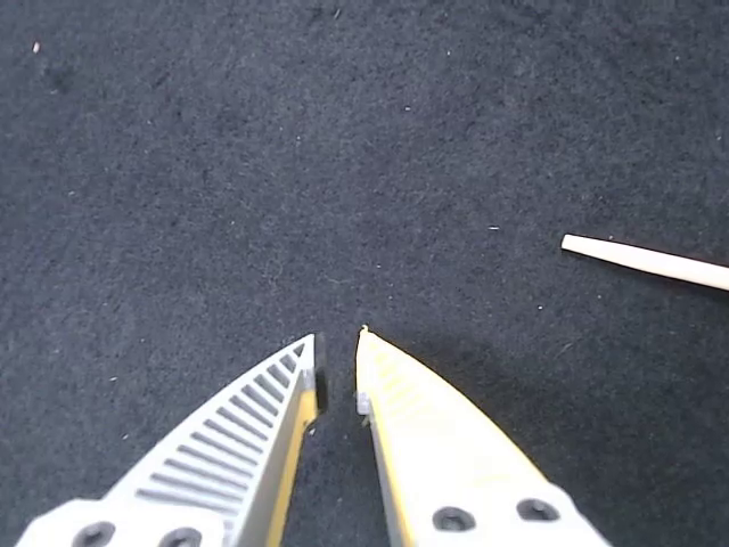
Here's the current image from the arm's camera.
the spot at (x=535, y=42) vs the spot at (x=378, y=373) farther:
The spot at (x=535, y=42)
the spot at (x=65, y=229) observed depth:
6.0 inches
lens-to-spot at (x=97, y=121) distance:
6.1 inches
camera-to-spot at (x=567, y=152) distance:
5.8 inches
